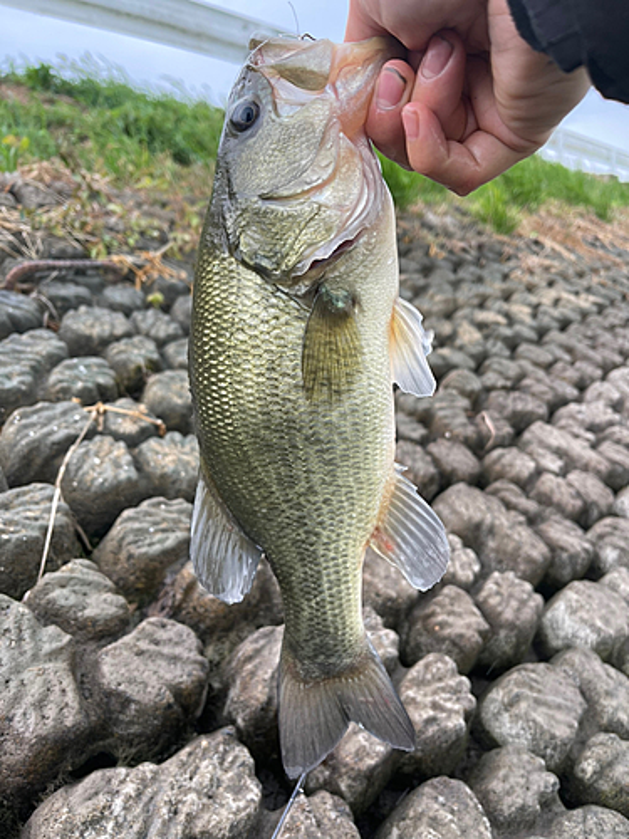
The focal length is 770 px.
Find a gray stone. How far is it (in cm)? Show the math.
Location: (151, 685)
Opposite edges: (135, 755), (170, 621)
Apparent span = sqrt((170 - 135)**2 + (755 - 621)**2) = 138 px
Actual span ~ 10.0 cm
Distance = focal length * actual span / apparent span = 770 * 10.0 / 138 = 55.8 cm
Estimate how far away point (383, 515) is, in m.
0.512
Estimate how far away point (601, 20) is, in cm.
39.4
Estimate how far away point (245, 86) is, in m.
0.503
